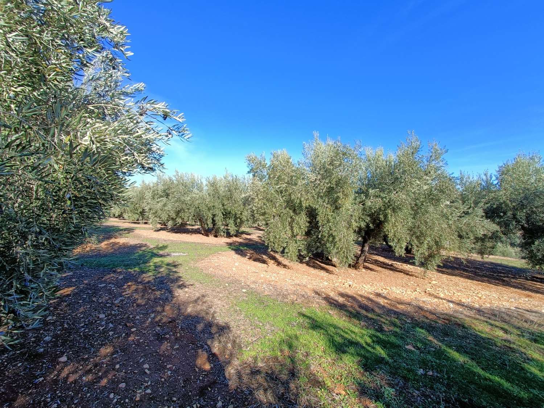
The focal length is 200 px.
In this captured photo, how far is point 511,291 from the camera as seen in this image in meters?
11.6

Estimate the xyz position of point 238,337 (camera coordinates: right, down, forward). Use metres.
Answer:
(-0.91, 3.61, 5.48)

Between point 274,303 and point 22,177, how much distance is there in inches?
289

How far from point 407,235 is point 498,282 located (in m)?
8.16

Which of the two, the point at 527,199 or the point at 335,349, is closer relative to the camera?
the point at 335,349

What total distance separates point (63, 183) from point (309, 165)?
10757 mm

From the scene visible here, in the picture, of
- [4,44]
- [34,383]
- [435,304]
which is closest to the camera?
[4,44]

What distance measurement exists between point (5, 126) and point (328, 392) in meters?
6.23

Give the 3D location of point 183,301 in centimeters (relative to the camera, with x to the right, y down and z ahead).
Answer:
(-317, 348, 725)

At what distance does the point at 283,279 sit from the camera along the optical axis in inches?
426

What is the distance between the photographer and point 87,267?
1002cm

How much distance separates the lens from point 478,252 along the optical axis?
15852mm

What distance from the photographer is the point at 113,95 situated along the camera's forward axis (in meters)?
4.22

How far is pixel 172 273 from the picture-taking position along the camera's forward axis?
10.2 meters

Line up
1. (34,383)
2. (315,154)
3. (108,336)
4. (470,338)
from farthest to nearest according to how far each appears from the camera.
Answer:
(315,154) → (470,338) → (108,336) → (34,383)

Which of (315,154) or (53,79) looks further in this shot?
(315,154)

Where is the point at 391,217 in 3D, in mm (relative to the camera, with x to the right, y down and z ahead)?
(6506, 753, 11070)

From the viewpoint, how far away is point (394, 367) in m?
4.69

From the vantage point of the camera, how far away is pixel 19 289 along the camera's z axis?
2725mm

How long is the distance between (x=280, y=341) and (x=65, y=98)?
263 inches

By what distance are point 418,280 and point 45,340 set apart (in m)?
16.3

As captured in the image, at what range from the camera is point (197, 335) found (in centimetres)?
549

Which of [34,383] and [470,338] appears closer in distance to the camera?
[34,383]
